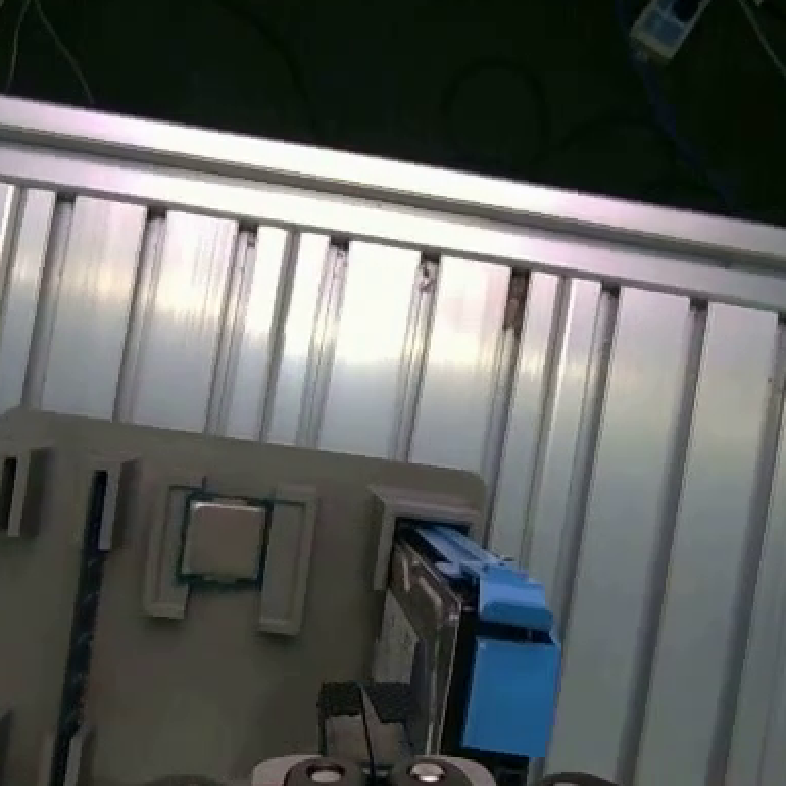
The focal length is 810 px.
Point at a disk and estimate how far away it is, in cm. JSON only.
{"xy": [423, 613], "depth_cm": 22.8}
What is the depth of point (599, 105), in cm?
118.1
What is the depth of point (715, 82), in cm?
118.9
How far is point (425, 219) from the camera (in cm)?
35.3
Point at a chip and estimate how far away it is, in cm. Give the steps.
Position in the image: (219, 537)
Edge pixels: (219, 580), (229, 499)
Size in pixels = sqrt((229 - 219)^2 + (580 - 499)^2) = 82 px
Actual size ≈ 3.3 cm
Depth = focal length * actual size / size in pixels = 810 * 3.3 / 82 = 32.6 cm
